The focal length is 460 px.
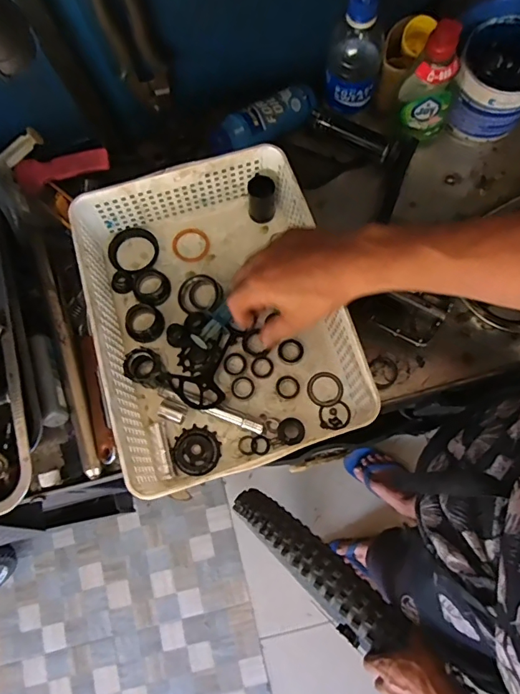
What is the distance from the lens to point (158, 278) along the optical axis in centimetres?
55.2

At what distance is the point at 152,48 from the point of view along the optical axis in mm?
487

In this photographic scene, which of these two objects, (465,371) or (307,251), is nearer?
(307,251)

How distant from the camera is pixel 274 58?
56.6cm

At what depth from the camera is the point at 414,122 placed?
555 mm

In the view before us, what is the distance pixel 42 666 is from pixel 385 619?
1.10m

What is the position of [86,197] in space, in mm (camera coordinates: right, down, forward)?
(-186, -161, 495)

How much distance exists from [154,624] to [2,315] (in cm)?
111.6

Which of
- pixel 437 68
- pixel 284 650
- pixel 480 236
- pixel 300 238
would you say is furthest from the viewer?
pixel 284 650

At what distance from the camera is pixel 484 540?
17.21 inches

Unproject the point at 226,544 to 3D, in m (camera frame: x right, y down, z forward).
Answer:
(-0.094, 0.557, 1.297)

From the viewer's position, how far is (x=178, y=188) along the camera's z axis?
52.7 cm

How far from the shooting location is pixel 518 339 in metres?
0.53

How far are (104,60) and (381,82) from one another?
31.9 cm

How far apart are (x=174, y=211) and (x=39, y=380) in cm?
25.1

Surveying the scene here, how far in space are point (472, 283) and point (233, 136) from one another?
1.064ft

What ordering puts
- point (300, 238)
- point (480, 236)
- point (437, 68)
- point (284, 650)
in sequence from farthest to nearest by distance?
point (284, 650), point (437, 68), point (300, 238), point (480, 236)

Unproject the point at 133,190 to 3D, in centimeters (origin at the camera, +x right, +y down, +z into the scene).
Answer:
(-13.9, -17.3, 50.6)

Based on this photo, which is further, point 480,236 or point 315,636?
point 315,636

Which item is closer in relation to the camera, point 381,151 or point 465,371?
point 465,371

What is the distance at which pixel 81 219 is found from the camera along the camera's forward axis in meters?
0.51

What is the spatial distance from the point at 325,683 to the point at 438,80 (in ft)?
4.50

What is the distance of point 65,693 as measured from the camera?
4.037 ft
